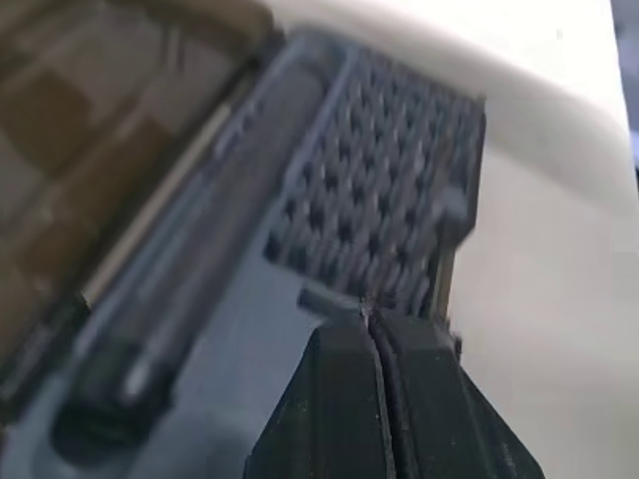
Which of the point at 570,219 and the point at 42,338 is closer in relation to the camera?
the point at 42,338

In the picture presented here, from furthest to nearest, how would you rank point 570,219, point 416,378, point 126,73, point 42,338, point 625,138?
point 625,138 → point 570,219 → point 126,73 → point 42,338 → point 416,378

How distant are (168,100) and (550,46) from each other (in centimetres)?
25.6

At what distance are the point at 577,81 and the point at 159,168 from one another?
0.261 metres

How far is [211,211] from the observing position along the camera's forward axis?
0.525 feet

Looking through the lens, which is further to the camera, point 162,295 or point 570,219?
point 570,219

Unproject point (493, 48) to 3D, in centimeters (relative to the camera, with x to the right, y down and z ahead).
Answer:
(9.2, -10.1, 33.8)

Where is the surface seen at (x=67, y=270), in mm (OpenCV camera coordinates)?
(-59, 7, 144)

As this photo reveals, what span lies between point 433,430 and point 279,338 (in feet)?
0.282

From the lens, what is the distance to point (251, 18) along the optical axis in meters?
0.259

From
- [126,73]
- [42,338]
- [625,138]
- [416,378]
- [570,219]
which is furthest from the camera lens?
[625,138]

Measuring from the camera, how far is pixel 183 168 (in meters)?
0.184

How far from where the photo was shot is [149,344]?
12.6 cm

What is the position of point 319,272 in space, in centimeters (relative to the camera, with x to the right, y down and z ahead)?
(0.0, 0.9, 16.3)

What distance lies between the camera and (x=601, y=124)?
32.3 centimetres

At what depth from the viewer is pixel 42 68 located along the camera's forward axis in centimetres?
19.1

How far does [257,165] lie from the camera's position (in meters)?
0.178

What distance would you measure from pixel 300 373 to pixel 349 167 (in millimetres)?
121

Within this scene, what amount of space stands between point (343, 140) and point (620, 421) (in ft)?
0.391

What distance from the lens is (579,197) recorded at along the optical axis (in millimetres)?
261

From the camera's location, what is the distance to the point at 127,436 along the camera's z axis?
0.374 ft

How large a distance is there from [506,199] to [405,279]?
0.086 metres
